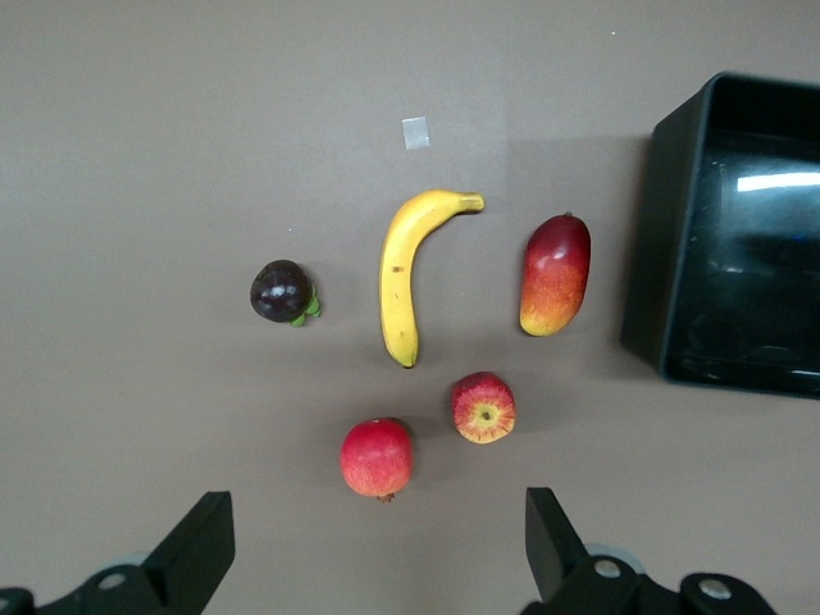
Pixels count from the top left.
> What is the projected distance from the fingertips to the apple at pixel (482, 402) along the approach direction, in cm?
The forward distance from the fingertips along the approach axis to the apple at pixel (482, 402) is 32 centimeters.
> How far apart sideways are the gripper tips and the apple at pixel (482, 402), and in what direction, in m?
The left/right displacement of the apple at pixel (482, 402) relative to the tool tip is 0.08 meters to the right.
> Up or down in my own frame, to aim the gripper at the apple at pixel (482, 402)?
To aim directly at the apple at pixel (482, 402), the end effector must shift, in its own frame, down.
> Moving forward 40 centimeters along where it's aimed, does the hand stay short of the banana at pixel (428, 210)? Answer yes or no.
No.
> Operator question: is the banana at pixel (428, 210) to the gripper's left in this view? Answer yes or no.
No.
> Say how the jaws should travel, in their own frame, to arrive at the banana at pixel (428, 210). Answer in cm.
In the end effector's own frame, reaching the banana at pixel (428, 210) takes a move of 2 centimeters to the right, 13 centimeters up and 33 centimeters forward.
